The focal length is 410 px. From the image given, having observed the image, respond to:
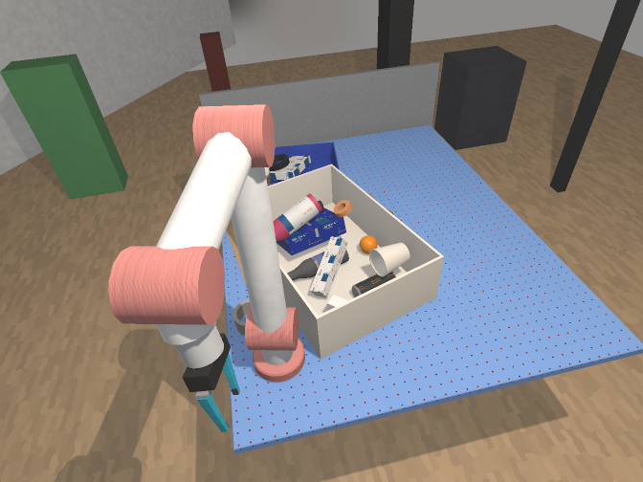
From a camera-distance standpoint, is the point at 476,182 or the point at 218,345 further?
the point at 476,182

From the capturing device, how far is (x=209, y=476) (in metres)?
1.578

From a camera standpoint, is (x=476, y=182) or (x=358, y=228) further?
(x=476, y=182)

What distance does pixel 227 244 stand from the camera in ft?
4.871

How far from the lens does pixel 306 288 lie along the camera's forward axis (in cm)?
129.4

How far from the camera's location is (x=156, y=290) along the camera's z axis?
505 mm

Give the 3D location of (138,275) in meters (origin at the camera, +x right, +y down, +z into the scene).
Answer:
(-0.226, 0.043, 0.510)

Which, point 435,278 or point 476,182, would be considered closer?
point 435,278

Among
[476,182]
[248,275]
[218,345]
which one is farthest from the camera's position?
[476,182]

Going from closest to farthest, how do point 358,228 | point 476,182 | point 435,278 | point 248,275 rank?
1. point 248,275
2. point 435,278
3. point 358,228
4. point 476,182

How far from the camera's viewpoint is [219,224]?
59.5 cm

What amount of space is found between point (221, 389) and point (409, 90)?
5.357 ft

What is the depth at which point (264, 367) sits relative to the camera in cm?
105.5

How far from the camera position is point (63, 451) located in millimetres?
1681

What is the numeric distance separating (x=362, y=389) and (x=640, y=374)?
1.507m

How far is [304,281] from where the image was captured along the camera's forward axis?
1317mm

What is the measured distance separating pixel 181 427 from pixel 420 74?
188.8 cm

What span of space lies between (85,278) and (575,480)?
258.4 cm

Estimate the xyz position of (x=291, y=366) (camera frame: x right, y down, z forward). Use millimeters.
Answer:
(-77, 321, 1052)

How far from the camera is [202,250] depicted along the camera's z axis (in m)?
0.533

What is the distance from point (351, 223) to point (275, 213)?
0.284 meters

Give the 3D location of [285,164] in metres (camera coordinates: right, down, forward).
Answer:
(-0.152, -0.321, 1.742)

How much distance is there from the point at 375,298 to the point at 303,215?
15.22 inches
